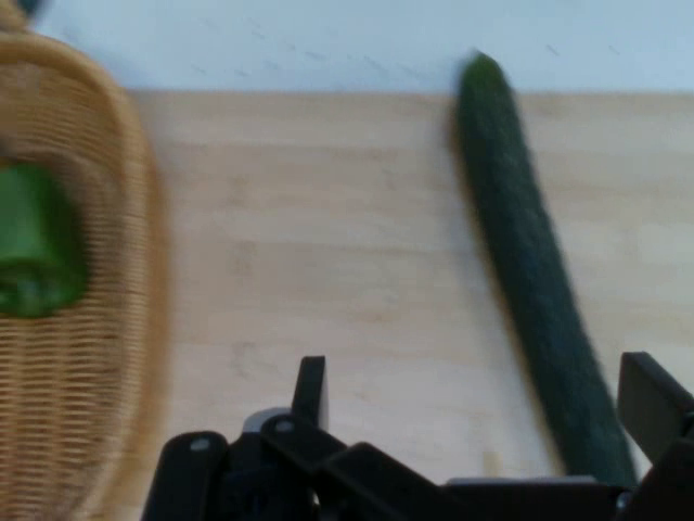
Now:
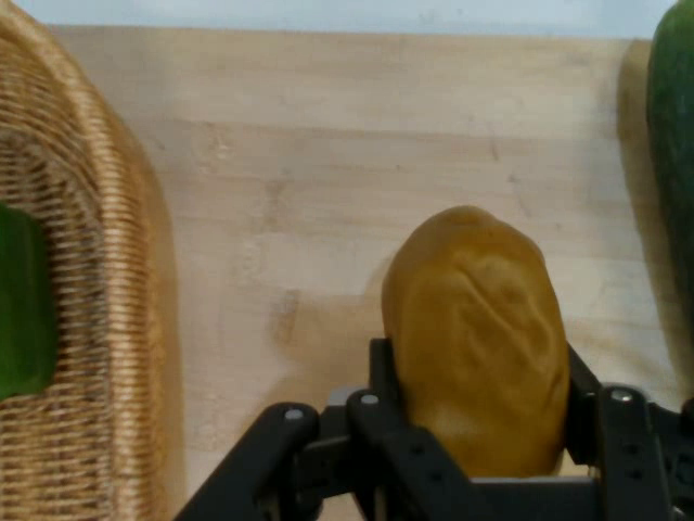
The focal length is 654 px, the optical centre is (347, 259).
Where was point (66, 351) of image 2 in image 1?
[91, 278]
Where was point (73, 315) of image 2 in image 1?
[97, 257]
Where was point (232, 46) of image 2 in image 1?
[216, 102]
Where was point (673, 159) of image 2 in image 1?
[468, 142]
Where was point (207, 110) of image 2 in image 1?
[197, 138]
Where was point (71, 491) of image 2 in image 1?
[88, 367]
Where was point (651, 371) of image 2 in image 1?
[470, 276]
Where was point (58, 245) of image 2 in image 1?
[88, 215]
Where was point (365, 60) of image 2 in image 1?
[299, 108]
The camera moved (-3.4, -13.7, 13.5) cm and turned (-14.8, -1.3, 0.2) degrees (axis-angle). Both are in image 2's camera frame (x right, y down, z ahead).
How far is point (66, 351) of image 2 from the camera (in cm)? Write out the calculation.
Same point in image 1: (91, 278)
Lens distortion: small
With the camera's turn undone = (91, 278) rotated by (14.8, 1.3, -0.2) degrees = (101, 108)
Parallax in y = 108 − 351 = -243 px
Pixels from centre = 108 − 259 = -151 px
Depth = (focal length × move down − pixels from centre × move ahead) / parallax = (654 × (-13.7) − (-151) × 13.5) / (-243) = (-8959.8 − (-2038.5)) / (-243) = -6921.3 / (-243) = 28.5 cm
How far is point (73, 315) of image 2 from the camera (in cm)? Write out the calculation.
Same point in image 1: (97, 257)
Lens distortion: small
With the camera's turn undone = (97, 257) rotated by (14.8, 1.3, -0.2) degrees = (105, 86)
Parallax in y = 86 − 315 = -229 px
Pixels from centre = 86 − 259 = -173 px
Depth = (focal length × move down − pixels from centre × move ahead) / parallax = (654 × (-13.7) − (-173) × 13.5) / (-229) = (-8959.8 − (-2335.5)) / (-229) = -6624.3 / (-229) = 28.9 cm
